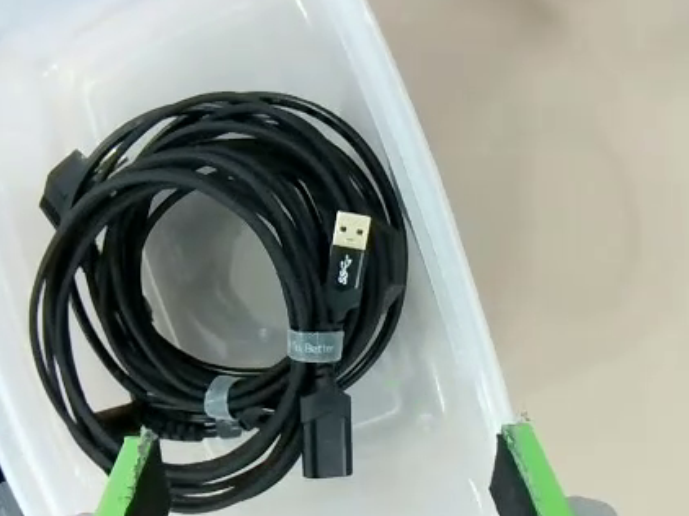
closer to camera: the point at (559,458) or the point at (482,356)? Reply in plain English.
The point at (482,356) is closer to the camera.
distance from camera to the point at (113,30)? Reply in plain English.
30.9 cm or so.
How far is it from the point at (85,49) over to the point at (482,356)? Reply in plain English.
Just about 27.8 cm.
Length of the straight line joining the point at (577,224) and the point at (113,30)? Reply in plain English.
My estimate is 27.8 cm.
From the camera, how far is the point at (219,322)? Reply in plain English.
Roughly 31.5 cm.
How far does the point at (172,56) lie from the point of view of this shot? Reply in plain English.
Roughly 31.0 cm.
Need depth of the point at (577,224) from the camera. Reply in plain English.
The depth is 29.2 cm.
From the camera, how far is the point at (85,49)? Reply in plain English.
Maybe 31.2 cm.
